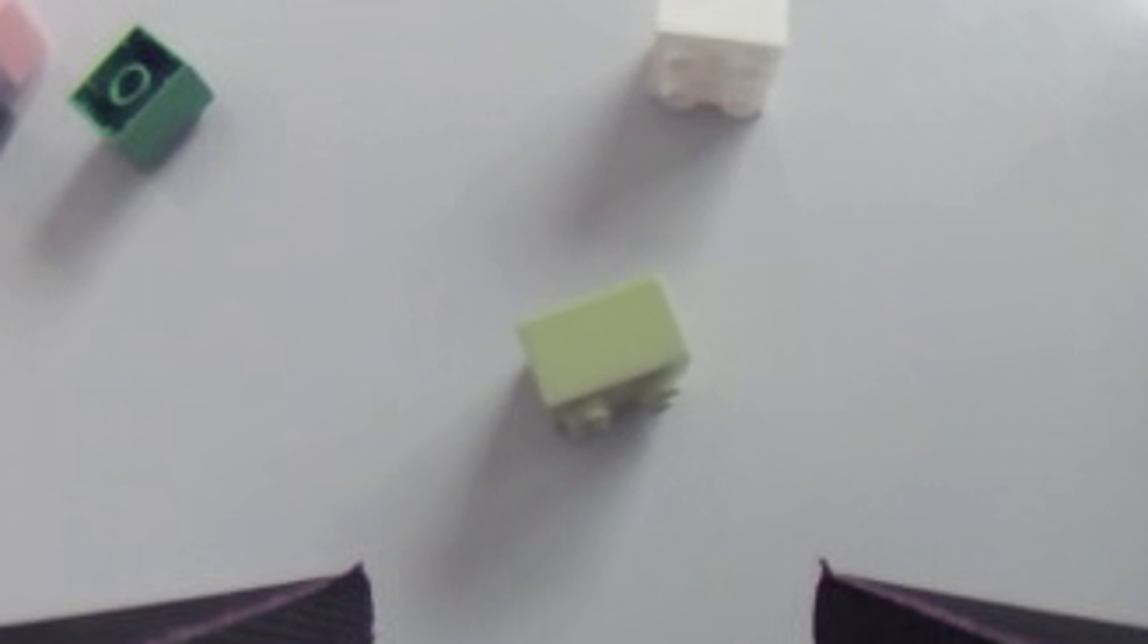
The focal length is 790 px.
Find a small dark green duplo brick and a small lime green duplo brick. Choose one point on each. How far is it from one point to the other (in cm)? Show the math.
Small dark green duplo brick: at (138, 89), depth ≈ 19.5 cm
Small lime green duplo brick: at (607, 351), depth ≈ 15.9 cm
Gap in the image plane ≈ 15.8 cm
Depth gap = 19.5 − 15.9 = 3.6 cm
Distance = √(gap in the image plane² + depth gap²) = √(15.8² + 3.6²) = 16.2 cm
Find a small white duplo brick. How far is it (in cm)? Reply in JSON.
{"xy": [719, 40], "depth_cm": 17.5}
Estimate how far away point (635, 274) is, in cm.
19.5
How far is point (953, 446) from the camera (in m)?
0.185
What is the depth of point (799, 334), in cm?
19.1
